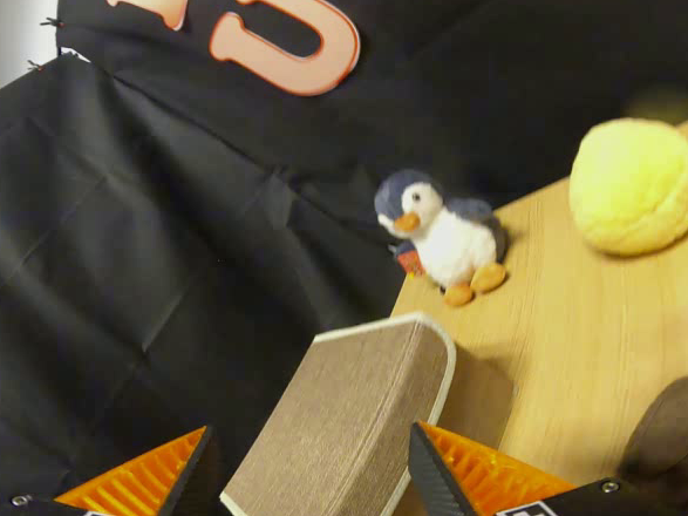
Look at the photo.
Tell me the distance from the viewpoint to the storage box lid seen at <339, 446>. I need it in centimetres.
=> 27.7
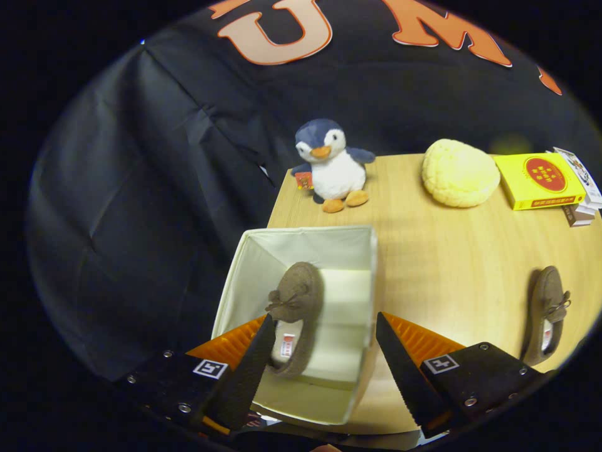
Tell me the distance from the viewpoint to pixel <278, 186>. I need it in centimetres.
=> 91.9
